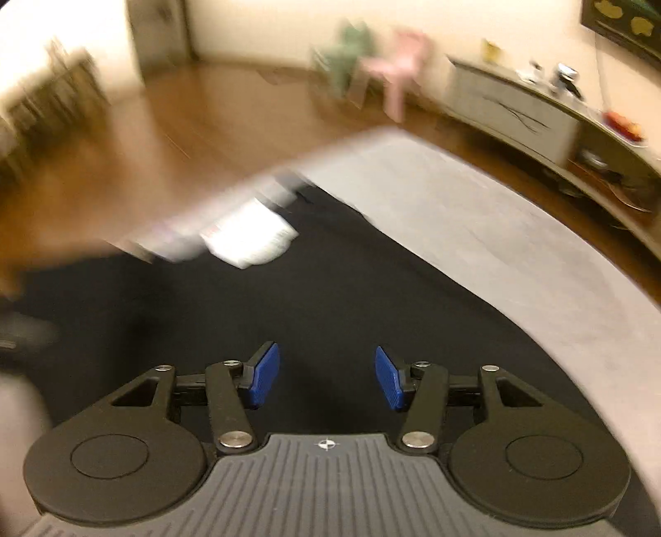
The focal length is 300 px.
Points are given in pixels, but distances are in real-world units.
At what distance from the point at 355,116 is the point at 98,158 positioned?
5.495ft

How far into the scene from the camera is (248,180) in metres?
1.136

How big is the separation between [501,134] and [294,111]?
1.055 metres

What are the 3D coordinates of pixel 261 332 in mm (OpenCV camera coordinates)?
(-36, 30, 179)

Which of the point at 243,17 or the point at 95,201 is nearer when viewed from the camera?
the point at 95,201

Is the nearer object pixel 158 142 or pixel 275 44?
pixel 158 142

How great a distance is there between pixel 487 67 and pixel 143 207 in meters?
1.566

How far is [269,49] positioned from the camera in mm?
2357

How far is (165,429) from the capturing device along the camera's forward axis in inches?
2.16

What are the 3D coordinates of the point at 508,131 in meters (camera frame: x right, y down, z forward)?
(0.799, -0.640, 1.057)

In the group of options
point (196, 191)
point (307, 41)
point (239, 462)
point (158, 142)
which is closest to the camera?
point (239, 462)

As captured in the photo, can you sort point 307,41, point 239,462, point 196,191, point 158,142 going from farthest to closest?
point 307,41, point 158,142, point 196,191, point 239,462

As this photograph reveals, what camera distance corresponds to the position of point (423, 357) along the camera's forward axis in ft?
0.549

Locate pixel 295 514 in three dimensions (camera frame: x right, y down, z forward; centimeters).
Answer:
(-0.5, 3.9, 4.2)

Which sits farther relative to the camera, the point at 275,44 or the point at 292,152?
the point at 275,44

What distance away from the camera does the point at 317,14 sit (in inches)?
67.85

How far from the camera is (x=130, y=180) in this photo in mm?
1291

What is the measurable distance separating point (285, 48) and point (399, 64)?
4.862 ft

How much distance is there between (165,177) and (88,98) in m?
2.805

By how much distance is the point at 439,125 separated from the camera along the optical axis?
4.391 feet

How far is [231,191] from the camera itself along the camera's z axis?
1.105 metres

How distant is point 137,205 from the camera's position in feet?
3.755

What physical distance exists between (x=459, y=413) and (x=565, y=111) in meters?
1.283
